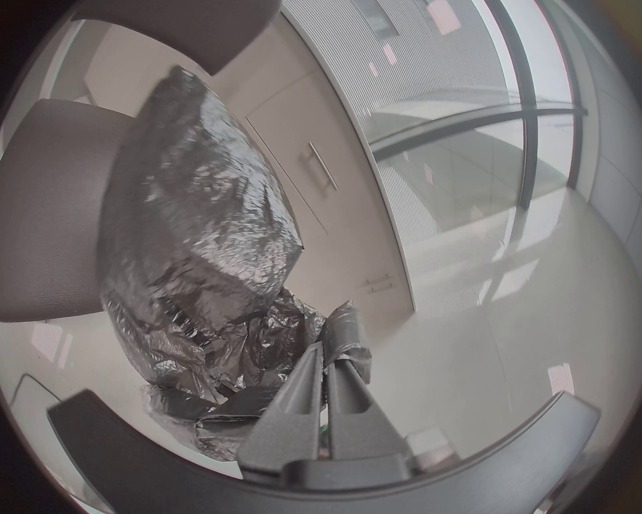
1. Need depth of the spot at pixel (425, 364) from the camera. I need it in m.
0.768 meters
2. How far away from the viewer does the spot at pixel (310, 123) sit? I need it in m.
0.362 meters
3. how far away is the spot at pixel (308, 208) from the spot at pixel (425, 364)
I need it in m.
0.989 meters
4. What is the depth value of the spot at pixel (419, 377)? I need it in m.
0.740 meters
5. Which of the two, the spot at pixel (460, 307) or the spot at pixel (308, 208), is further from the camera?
the spot at pixel (460, 307)
